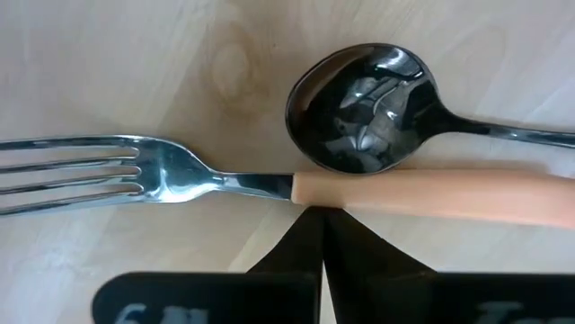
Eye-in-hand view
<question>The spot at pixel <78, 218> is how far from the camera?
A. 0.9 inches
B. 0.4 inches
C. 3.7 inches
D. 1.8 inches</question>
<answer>C</answer>
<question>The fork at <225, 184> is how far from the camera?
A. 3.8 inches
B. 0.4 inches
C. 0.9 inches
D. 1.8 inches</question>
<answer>A</answer>
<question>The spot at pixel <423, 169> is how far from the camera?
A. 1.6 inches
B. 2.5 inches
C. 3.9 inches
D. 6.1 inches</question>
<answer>C</answer>
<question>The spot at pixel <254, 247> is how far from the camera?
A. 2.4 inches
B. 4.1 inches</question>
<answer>B</answer>
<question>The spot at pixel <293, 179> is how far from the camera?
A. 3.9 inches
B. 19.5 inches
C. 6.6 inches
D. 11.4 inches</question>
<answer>A</answer>
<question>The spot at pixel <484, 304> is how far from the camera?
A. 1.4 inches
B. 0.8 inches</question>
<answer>A</answer>
